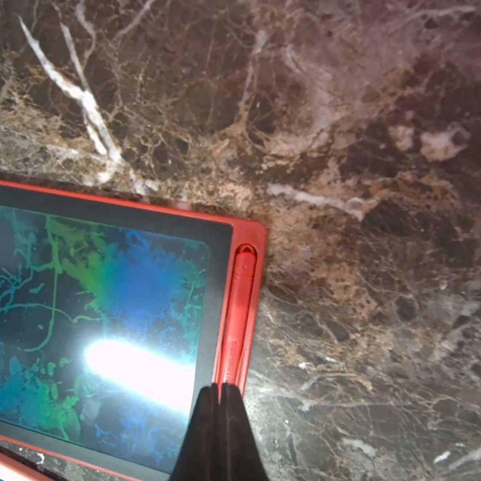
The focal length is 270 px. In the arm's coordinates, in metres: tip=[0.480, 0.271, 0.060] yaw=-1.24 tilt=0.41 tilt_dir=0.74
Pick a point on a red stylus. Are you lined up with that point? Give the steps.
Red stylus: pixel (241, 287)
Going straight down, the gripper lands at: (229, 351)
Error right in the image ≈ 0.005 m
Error up in the image ≈ 0.029 m
Image right, in the arm's axes = (cos(yaw), sin(yaw)) = (cos(-1.24), sin(-1.24)) = (0.325, -0.946)
Image up, in the arm's axes = (-sin(yaw), cos(yaw)) = (0.946, 0.325)
Move = error right × image right + error up × image up = 0.005 × (0.325, -0.946) + 0.029 × (0.946, 0.325) = (0.029, 0.005) m
Goal = tip + move = (0.480, 0.271) + (0.029, 0.005) = (0.509, 0.276) m
Distance to move = √(0.029² + 0.005²) = 0.029 m
Lined up (within 0.02 m)? 0.029 ≥ 0.02, so no
